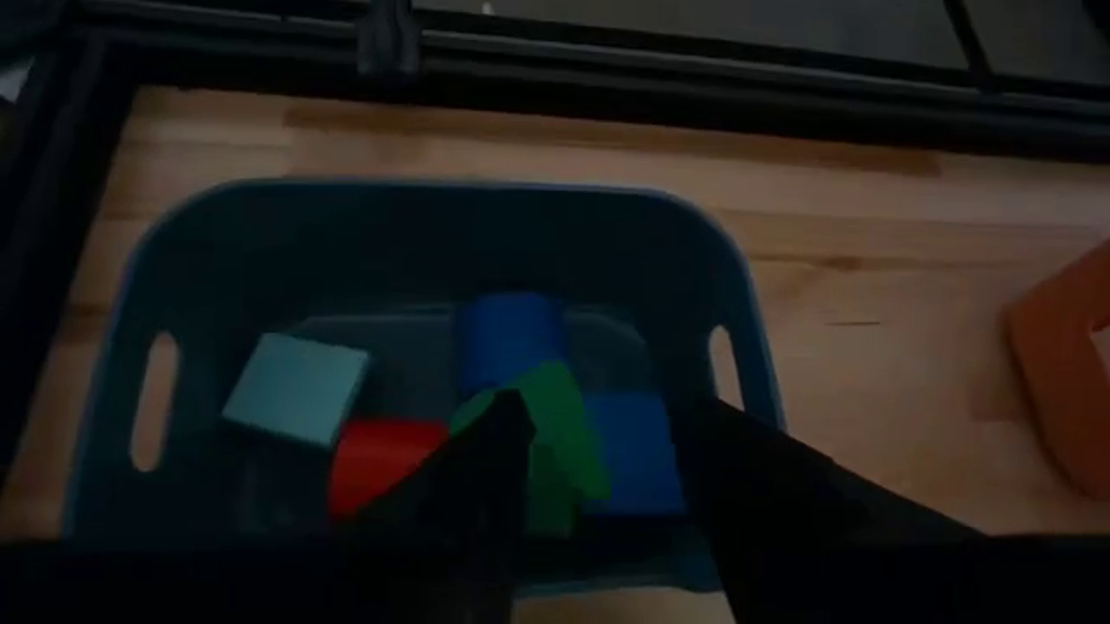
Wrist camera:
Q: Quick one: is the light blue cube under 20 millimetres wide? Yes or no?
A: No
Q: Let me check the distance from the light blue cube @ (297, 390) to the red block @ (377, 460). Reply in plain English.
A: roughly 32 millimetres
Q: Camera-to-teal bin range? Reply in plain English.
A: I'd say 152 millimetres.
